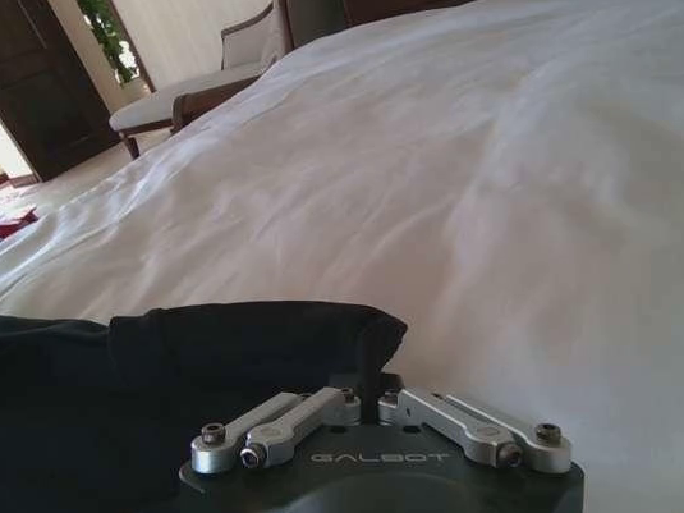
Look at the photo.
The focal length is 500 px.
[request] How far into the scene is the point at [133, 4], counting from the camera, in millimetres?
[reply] 3834 mm
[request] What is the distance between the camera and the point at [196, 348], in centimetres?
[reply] 24.8 cm
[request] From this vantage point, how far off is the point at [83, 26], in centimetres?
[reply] 454.0 cm
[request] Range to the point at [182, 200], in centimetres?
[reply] 53.5 cm
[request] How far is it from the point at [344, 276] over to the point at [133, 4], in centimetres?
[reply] 433.1 cm
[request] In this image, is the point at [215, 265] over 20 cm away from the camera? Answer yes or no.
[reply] yes
